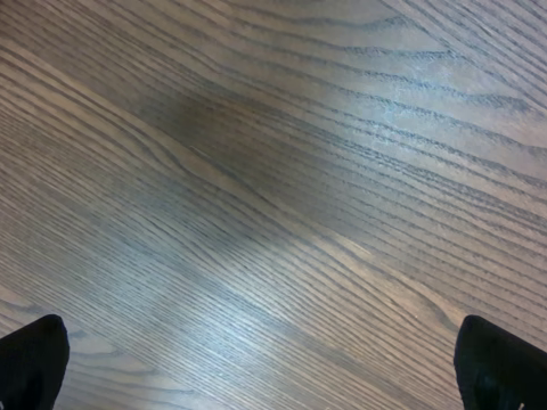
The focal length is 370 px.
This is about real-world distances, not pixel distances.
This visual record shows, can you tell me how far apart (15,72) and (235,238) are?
0.556ft

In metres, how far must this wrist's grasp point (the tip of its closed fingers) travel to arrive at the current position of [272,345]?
0.181

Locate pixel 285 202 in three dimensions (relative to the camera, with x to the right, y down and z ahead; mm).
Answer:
(7, -2, 232)

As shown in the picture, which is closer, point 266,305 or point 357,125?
point 357,125

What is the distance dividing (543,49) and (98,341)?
33.7cm

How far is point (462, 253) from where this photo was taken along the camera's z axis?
0.776 ft

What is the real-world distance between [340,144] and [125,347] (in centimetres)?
21.3

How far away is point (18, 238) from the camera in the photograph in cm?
24.8

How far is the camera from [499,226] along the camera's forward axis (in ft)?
0.757

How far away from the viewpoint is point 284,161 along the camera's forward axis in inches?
8.85

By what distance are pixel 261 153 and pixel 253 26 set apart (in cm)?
7.0

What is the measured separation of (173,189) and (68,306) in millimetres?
125

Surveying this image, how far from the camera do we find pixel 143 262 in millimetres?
249

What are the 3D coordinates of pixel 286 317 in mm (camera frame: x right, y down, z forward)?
(9, 77, 256)

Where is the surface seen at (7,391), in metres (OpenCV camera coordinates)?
(-0.051, 0.036, 0.067)

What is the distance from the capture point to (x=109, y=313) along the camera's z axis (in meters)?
0.262

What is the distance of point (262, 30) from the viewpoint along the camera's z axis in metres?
0.205

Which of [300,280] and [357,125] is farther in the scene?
[300,280]

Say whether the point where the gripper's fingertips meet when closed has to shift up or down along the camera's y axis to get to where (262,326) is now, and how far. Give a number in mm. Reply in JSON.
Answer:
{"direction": "down", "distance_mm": 51}

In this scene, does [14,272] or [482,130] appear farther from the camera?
[14,272]

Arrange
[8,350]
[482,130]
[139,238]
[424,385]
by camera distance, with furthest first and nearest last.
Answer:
[424,385] > [139,238] > [482,130] > [8,350]

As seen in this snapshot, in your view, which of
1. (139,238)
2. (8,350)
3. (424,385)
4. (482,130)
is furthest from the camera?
(424,385)

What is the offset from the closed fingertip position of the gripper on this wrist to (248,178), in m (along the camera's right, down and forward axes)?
(-0.009, -0.051, 0.134)

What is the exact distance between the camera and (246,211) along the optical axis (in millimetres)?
235

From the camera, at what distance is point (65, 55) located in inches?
8.36

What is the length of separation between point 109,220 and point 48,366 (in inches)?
6.84

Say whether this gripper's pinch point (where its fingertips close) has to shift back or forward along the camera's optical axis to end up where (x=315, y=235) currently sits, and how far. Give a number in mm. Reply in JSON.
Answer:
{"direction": "forward", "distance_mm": 143}
